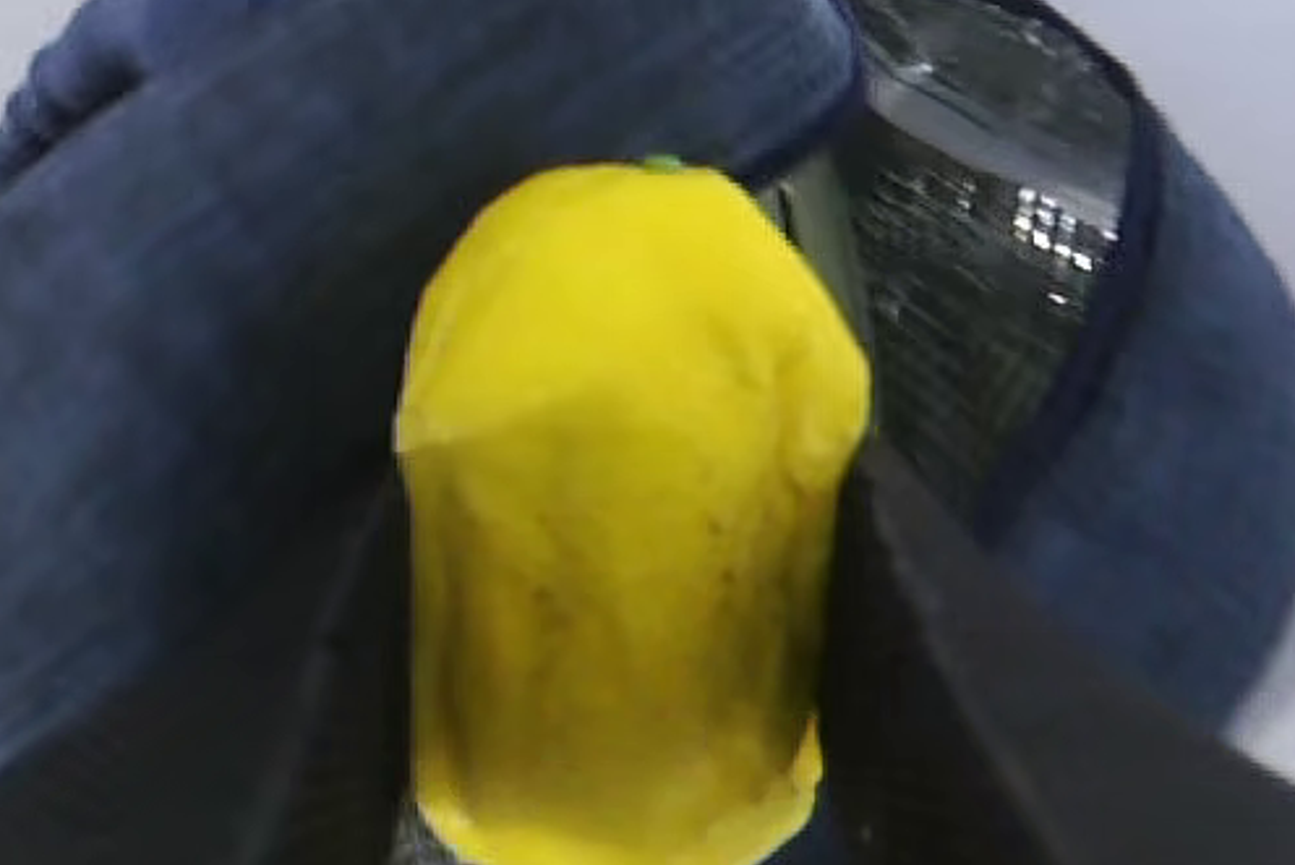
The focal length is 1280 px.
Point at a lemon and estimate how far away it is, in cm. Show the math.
Pixel: (633, 411)
Endpoints: (411, 508), (825, 563)
Size in pixels = sqrt((825 - 411)^2 + (563 - 508)^2) = 418 px
Real size ≈ 3.5 cm
Depth = focal length * real size / size in pixels = 1280 * 3.5 / 418 = 10.7 cm
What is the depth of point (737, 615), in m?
0.10
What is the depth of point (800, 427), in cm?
10.5
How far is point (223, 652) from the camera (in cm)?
8.3
